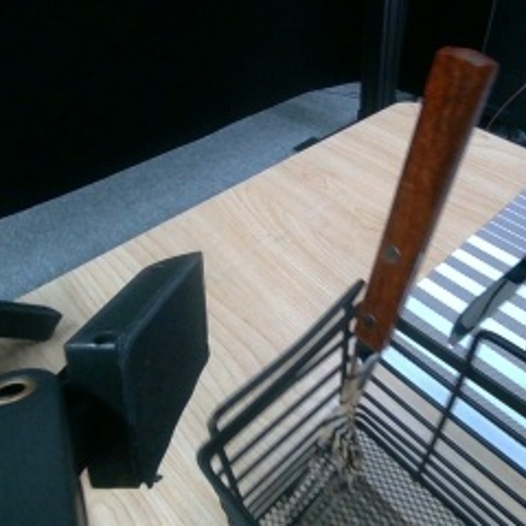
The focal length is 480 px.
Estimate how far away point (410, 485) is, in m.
0.248
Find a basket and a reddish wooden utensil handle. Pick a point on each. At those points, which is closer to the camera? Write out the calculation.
Basket: at (395, 459), depth ≈ 25.3 cm
Reddish wooden utensil handle: at (463, 75), depth ≈ 12.1 cm
Compare the depths: 12.1 < 25.3
Answer: reddish wooden utensil handle
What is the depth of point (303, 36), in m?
1.352
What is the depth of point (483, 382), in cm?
15.5
